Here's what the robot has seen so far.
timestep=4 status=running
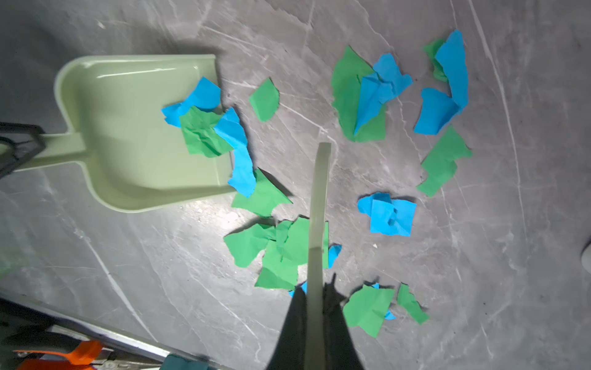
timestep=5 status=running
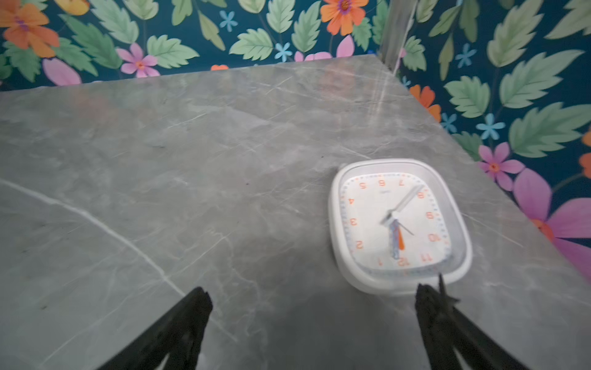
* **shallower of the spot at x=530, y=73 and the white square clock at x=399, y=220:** the white square clock at x=399, y=220
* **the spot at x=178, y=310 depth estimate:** 7 centimetres
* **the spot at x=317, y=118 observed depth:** 28 centimetres
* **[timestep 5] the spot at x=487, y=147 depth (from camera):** 28 centimetres
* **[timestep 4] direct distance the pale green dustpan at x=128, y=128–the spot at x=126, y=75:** 4 centimetres
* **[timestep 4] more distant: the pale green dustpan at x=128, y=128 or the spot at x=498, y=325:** the spot at x=498, y=325
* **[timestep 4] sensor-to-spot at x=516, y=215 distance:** 26 centimetres
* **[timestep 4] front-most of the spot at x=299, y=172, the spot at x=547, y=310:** the spot at x=299, y=172
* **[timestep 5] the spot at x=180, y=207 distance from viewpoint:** 20 centimetres
